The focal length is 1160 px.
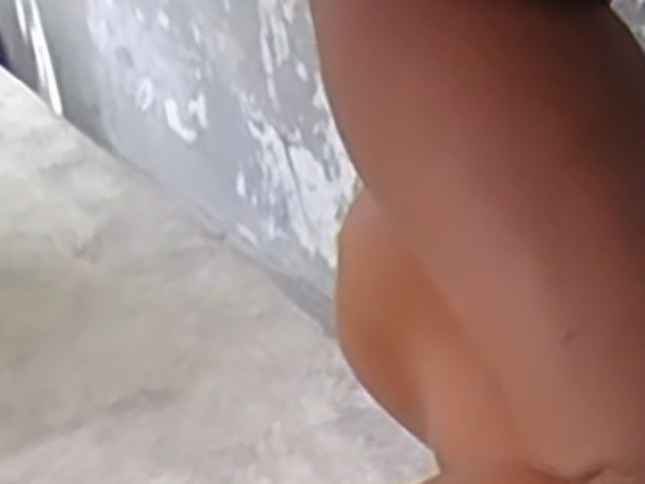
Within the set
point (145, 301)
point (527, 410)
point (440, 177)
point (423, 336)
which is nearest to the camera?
point (527, 410)

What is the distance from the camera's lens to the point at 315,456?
1.06 meters

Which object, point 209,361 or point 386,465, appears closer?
point 386,465

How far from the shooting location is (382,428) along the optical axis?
108.0 cm

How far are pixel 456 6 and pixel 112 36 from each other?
2198 mm

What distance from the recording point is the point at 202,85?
2030 millimetres

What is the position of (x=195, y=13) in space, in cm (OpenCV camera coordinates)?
(-21.7, -38.8, 198.0)

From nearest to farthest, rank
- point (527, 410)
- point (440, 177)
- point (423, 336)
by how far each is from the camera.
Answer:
point (527, 410)
point (440, 177)
point (423, 336)

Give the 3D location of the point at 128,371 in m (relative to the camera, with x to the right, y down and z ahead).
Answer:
(-0.203, 0.136, 1.194)

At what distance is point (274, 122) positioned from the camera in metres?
1.81

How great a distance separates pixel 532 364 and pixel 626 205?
5.7 cm

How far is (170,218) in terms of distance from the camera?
1.63 meters

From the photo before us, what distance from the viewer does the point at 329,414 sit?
3.681 feet

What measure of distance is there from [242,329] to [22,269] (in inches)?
14.66

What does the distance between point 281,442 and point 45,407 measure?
25.0 centimetres

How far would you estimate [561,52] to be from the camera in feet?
1.11

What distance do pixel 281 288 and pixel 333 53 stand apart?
1.00 m

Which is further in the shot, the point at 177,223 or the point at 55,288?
the point at 177,223

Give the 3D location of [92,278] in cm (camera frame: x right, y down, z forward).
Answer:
(-28.8, 4.5, 143.2)

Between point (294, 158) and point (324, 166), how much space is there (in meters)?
0.09

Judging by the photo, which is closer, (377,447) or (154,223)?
(377,447)

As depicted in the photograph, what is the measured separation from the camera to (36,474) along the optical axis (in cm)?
101.4

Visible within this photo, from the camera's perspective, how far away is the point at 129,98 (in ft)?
7.94
